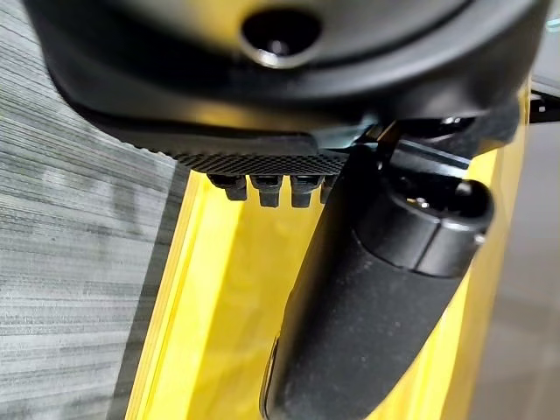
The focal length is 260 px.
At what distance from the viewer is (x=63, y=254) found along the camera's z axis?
49.9 centimetres

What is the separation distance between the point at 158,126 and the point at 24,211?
1.893 ft

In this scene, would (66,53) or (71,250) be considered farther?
(71,250)

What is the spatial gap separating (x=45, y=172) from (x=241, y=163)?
0.55 metres

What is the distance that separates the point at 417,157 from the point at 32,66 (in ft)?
2.06

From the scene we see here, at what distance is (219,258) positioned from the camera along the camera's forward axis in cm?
52.3

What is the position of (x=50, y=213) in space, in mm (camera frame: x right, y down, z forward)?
(-434, -14, 475)

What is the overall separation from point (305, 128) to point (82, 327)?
687mm

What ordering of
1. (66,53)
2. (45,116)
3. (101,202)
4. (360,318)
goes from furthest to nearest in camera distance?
(101,202), (45,116), (360,318), (66,53)

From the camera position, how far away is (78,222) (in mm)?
507

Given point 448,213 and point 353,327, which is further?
point 353,327

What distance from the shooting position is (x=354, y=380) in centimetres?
9.4

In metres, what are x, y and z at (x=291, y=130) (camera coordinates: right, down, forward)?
(0.000, -0.021, 0.063)

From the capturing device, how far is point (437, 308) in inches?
2.99

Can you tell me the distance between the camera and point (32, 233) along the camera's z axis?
46.3 centimetres

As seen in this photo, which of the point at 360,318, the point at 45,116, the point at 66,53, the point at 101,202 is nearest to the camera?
the point at 66,53

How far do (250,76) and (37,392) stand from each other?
2.465 ft

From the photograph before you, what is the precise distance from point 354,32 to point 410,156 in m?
0.03

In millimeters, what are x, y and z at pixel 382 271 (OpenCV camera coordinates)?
(25, 14, 74)

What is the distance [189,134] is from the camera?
0.06 m

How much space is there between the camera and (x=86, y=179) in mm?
505

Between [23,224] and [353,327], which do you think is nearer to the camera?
[353,327]

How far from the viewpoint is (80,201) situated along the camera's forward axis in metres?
0.50
